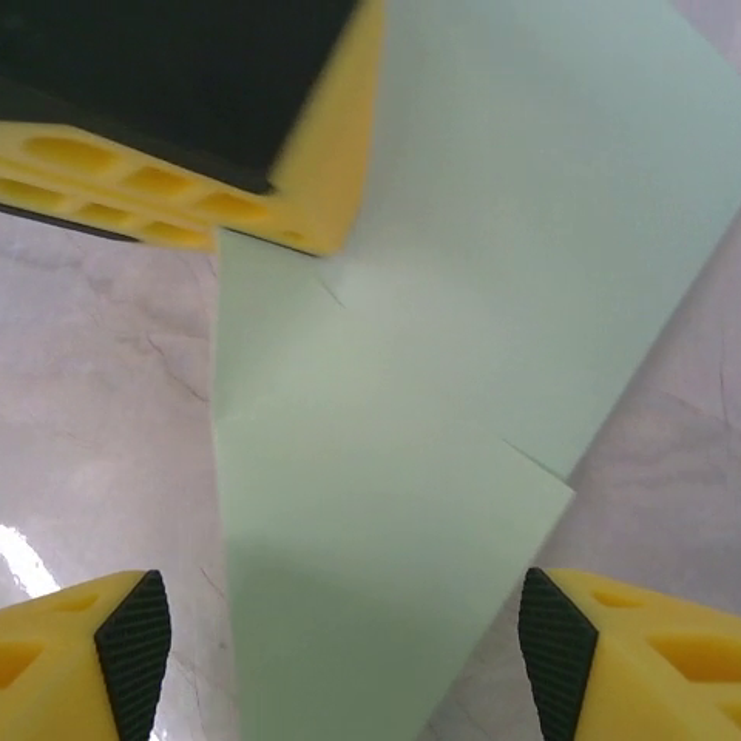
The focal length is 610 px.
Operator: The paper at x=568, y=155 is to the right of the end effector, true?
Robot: Yes.
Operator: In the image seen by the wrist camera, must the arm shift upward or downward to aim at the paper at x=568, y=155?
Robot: up
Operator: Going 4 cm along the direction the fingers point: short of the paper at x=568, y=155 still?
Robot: Yes.
